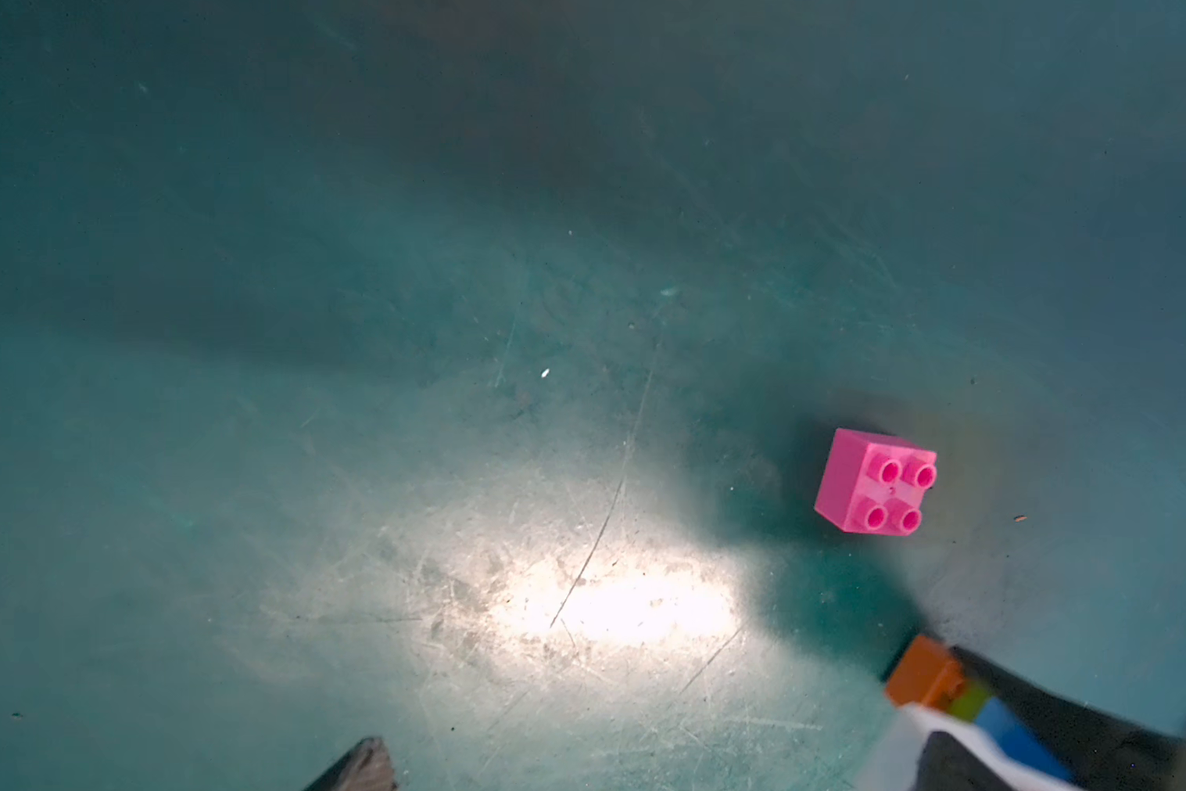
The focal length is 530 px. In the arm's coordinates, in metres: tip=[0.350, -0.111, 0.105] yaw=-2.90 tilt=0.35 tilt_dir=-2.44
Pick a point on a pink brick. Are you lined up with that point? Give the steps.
Pink brick: at (880, 472)
Spot straight below the gripper: (576, 499)
Gap right in the picture ≈ 0.103 m
Gap up in the picture ≈ 0.004 m
Picture right, in the arm's axes = (cos(yaw), sin(yaw)) = (cos(-2.90), sin(-2.90)) = (-0.971, -0.239)
Picture up, in the arm's axes = (-sin(yaw), cos(yaw)) = (0.239, -0.971)
Move = gap right * picture right + gap up * picture up = 0.103 * (-0.971, -0.239) + 0.004 * (0.239, -0.971) = (-0.099, -0.029) m
Goal = tip + move = (0.350, -0.111) + (-0.099, -0.029) = (0.251, -0.140) m
Distance to move = sqrt((-0.099)^2 + (-0.029)^2) = 0.103 m
Lined up (within 0.02 m)? 0.103 >= 0.02, so no
